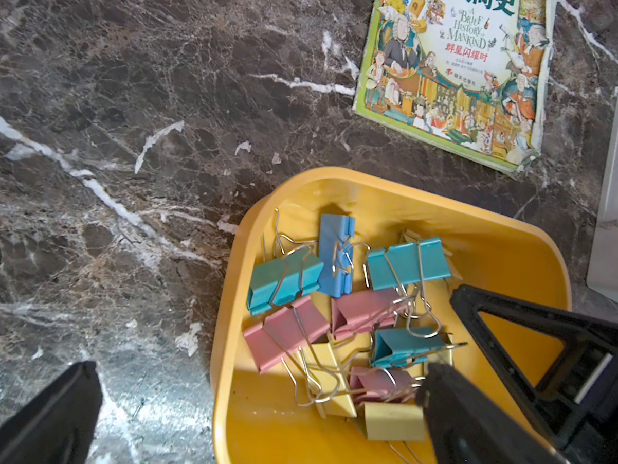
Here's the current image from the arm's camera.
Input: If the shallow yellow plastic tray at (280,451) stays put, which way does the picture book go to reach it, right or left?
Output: left
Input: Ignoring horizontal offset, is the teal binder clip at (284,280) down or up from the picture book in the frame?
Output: down
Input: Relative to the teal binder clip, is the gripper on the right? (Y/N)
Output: N
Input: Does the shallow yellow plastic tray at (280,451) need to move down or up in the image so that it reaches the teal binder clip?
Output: up
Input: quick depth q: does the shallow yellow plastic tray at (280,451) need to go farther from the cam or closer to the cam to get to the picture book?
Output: farther
